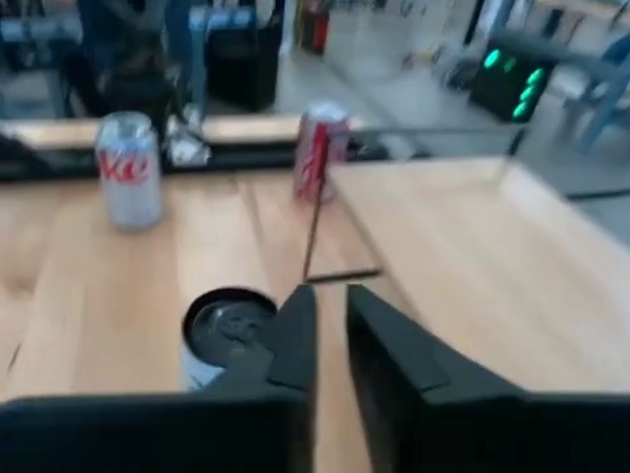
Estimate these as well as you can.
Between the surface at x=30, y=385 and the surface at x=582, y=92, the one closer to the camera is the surface at x=30, y=385.
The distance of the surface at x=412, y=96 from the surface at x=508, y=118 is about 2.4 feet.
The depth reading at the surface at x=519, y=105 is 10.4 feet.
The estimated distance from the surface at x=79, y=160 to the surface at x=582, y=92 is 12.4 feet.
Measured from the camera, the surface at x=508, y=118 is 10.7 feet away.
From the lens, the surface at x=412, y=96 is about 11.4 feet away.
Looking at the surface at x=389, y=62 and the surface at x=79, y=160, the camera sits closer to the surface at x=79, y=160.
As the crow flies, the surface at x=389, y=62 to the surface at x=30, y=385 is 13.5 feet.
